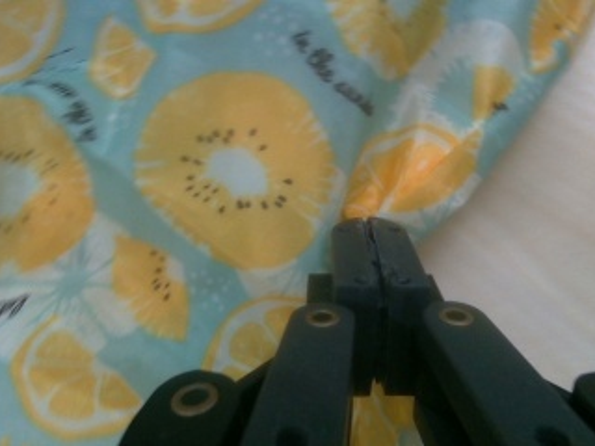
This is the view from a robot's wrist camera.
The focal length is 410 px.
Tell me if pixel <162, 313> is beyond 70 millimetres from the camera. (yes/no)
yes
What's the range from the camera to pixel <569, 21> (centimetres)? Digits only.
14
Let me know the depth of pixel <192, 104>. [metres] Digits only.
0.15
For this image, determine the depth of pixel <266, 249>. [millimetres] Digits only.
119
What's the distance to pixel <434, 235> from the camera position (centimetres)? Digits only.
12
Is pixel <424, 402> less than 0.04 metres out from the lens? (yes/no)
no
